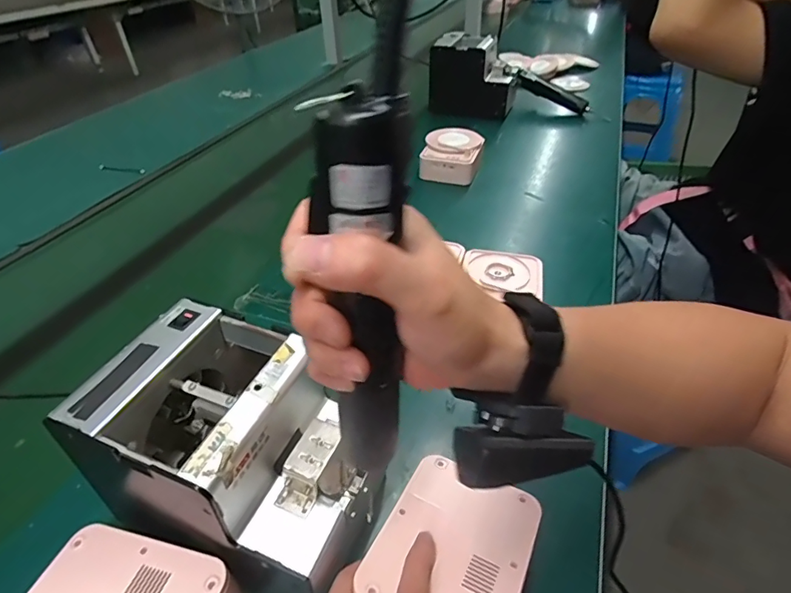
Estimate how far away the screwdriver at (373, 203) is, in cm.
22.3
